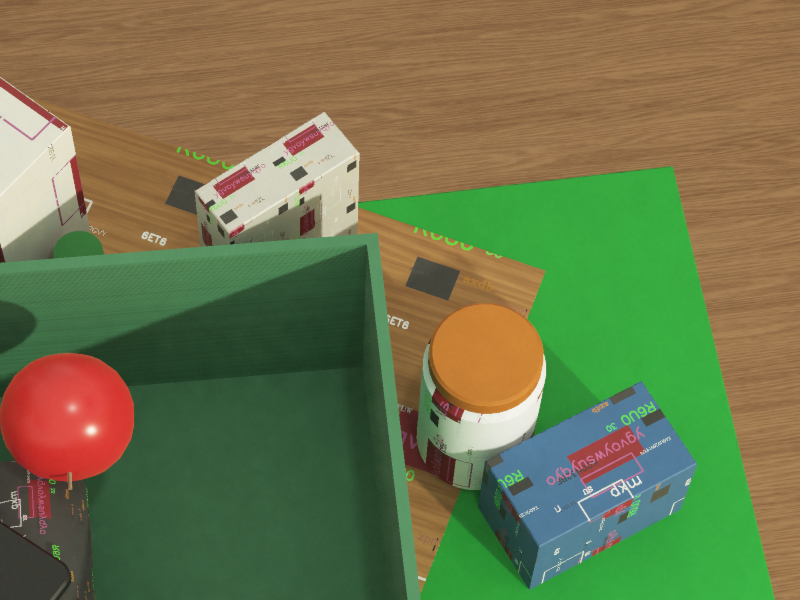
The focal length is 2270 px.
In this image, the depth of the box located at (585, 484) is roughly one hundred thirty-eight centimetres.
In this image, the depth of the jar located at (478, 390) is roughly one hundred thirty-four centimetres.
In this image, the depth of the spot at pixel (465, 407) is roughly one hundred thirty-five centimetres.
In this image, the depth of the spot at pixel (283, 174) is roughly one hundred thirty-six centimetres.
